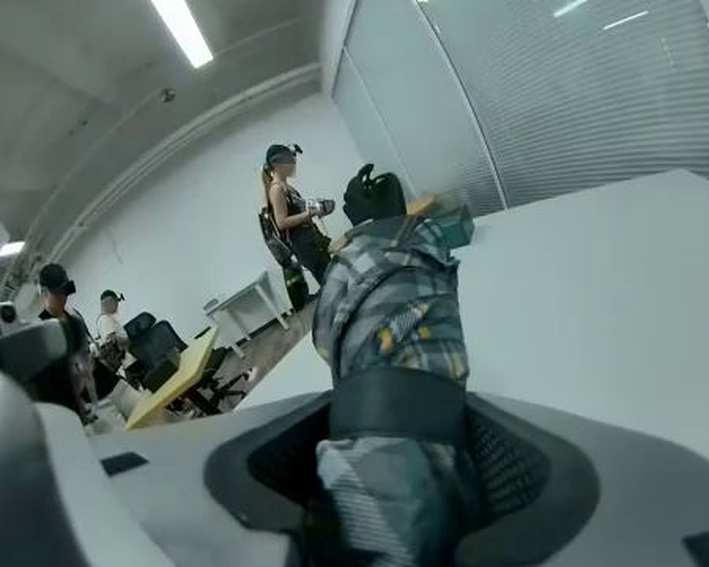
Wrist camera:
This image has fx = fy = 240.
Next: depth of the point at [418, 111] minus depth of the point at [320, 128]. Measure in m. -1.41 m.
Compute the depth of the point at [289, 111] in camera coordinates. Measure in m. 2.64 m.
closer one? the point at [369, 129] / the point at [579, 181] The point at [579, 181].
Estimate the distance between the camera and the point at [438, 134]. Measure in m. 1.31 m.
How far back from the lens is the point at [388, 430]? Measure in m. 0.08 m.
